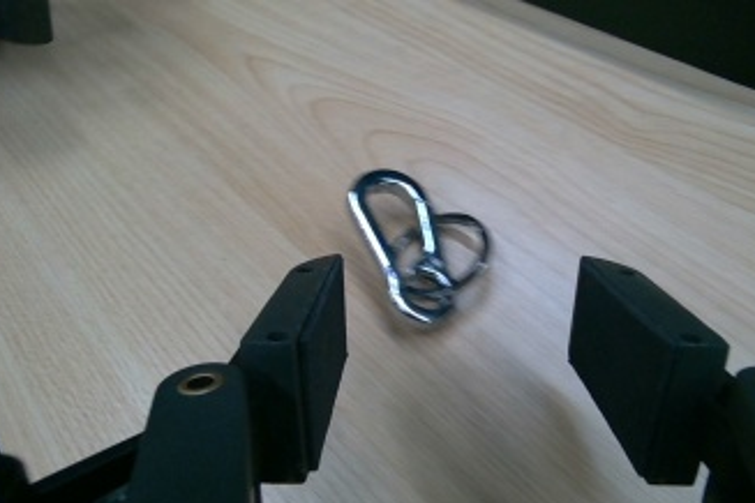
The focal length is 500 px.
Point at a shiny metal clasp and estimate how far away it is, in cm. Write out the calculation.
Position in the image: (421, 284)
Opposite edges: (348, 196), (463, 285)
Span in pixels = √((463 - 348)² + (285 - 196)²) = 145 px
Physical span ≈ 4.1 cm
Depth = focal length · physical span / span in pixels = 500 · 4.1 / 145 = 14.1 cm
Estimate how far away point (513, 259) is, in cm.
13.9
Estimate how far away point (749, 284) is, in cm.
12.6
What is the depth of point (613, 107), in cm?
16.5
